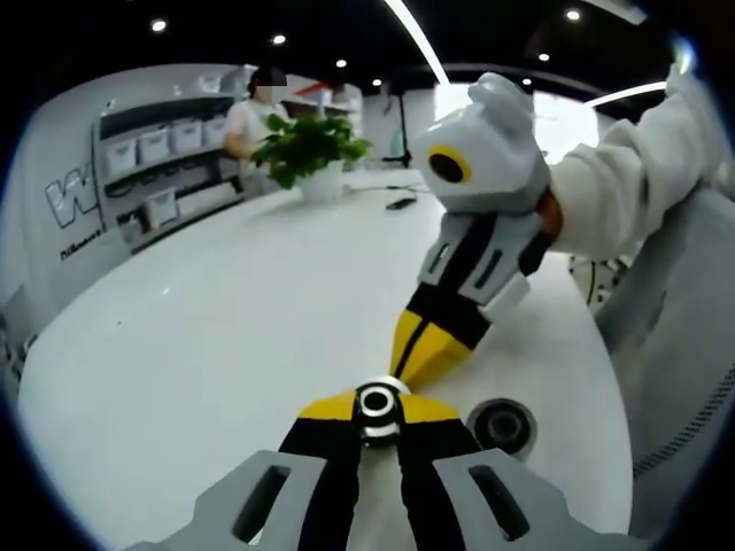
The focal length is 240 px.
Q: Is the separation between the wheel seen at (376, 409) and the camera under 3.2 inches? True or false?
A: False.
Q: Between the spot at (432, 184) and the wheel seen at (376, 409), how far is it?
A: Best guess: 5.6 inches.
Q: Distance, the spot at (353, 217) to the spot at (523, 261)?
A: Just about 17.6 inches.
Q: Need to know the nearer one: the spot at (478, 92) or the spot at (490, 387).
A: The spot at (478, 92) is in front.
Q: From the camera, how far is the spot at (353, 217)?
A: I'd estimate 20.6 inches.
